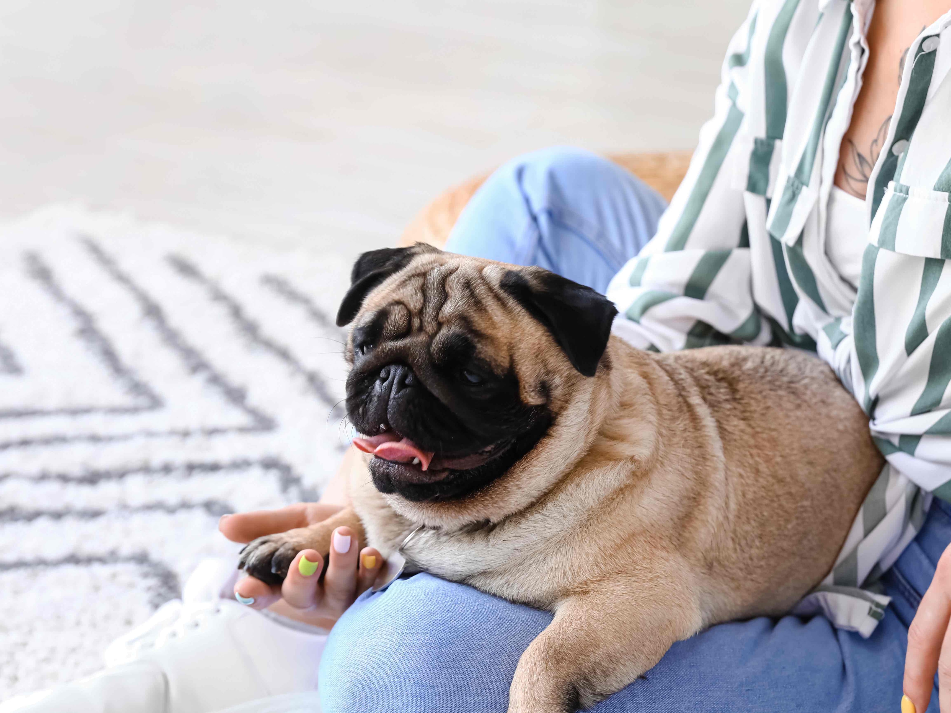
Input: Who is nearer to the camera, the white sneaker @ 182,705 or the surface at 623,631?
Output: The surface at 623,631.
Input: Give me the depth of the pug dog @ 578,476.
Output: 82.1 centimetres.
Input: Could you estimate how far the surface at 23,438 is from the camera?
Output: 127.7 centimetres.
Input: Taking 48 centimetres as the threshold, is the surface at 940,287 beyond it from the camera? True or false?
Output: True.
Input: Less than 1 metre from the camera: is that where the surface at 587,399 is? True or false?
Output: True.
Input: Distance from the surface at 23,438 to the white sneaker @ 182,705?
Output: 45.4 centimetres.
